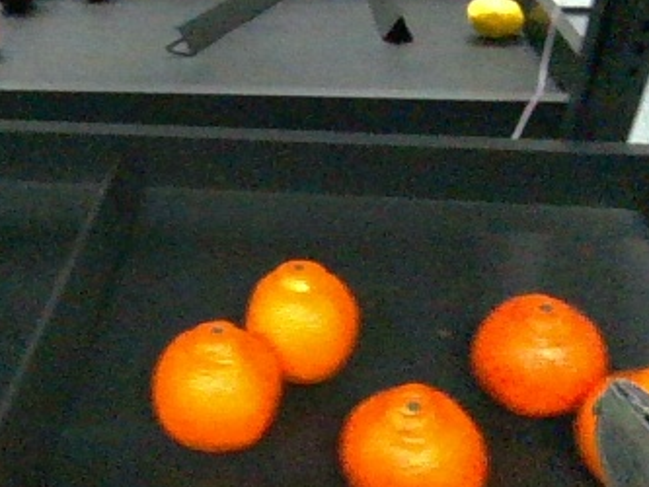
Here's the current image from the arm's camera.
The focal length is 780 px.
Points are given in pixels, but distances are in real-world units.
Prompt: What's the as-the-crow-flies distance from pixel <328, 396> to pixel <371, 433>?
Response: 13.3 centimetres.

Prompt: I'm trying to figure out if pixel <328, 396> or pixel <371, 433> is closer to the camera. Which?
Response: Pixel <371, 433>.

Prompt: Depth comparison between pixel <646, 482> and pixel <527, 394>: which is farther?
Response: Pixel <527, 394>.

Prompt: Given pixel <326, 361> and pixel <414, 431>, return the one closer to the camera.
Response: Pixel <414, 431>.

Prompt: what depth is pixel <293, 300> at
Response: 63.8 centimetres.

